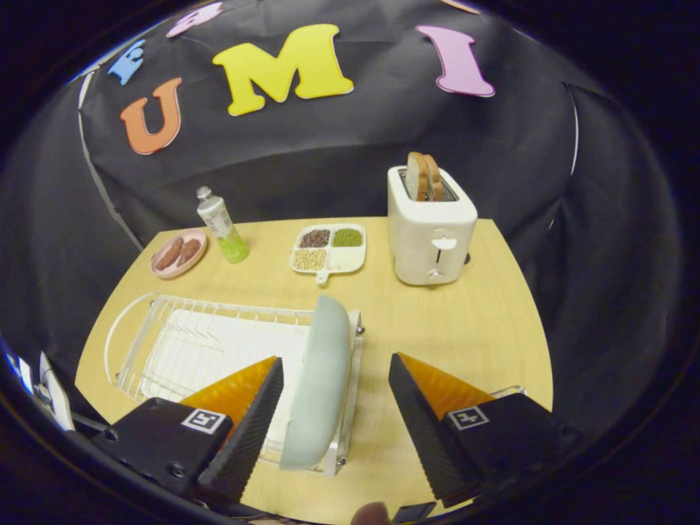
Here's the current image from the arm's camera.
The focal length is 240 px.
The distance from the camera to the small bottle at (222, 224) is 44.7cm.
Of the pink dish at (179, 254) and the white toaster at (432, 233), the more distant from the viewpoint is the pink dish.
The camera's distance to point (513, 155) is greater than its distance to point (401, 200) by 12.3cm.
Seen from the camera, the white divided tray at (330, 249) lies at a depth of 51.7cm.
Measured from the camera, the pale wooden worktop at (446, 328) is 34.9cm away.
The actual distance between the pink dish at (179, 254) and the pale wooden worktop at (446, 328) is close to 72.0cm.
